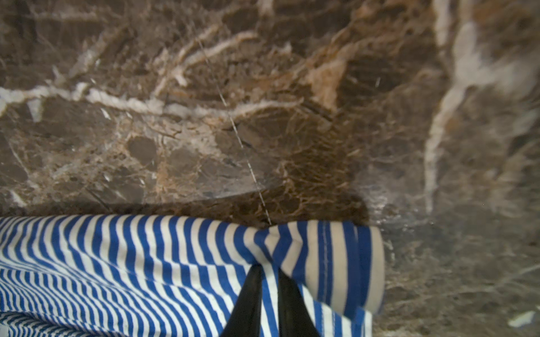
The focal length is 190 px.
the striped cloth at (98,275) left/right from fingers (inches; positive means left) ... 4.6
Image-frame vertical shift to point the gripper at the striped cloth at (98,275) ... down
approach-axis distance from the gripper tips to the striped cloth at (98,275) (inches) ... 0.8
